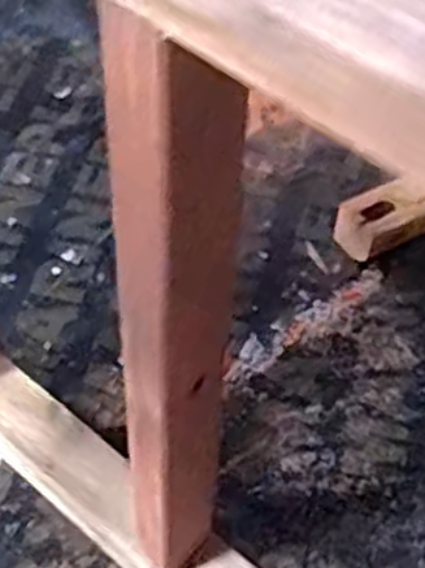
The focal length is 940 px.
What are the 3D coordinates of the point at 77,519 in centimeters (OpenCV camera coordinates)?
(-6.0, 10.5, 42.4)

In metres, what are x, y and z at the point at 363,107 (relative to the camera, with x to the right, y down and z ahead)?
(0.024, -0.029, 0.152)

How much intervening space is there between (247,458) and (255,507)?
0.086ft

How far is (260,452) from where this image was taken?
0.468 metres

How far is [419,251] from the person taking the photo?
1.807 ft

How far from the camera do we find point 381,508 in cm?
45.4

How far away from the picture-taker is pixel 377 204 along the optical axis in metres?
0.536

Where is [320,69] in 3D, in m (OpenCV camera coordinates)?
(0.018, -0.035, 0.153)

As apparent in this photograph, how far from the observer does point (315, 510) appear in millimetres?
452

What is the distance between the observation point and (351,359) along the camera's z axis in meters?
0.507

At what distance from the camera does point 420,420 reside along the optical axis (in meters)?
0.486

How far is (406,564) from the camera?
0.438 meters

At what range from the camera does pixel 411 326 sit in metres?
0.522
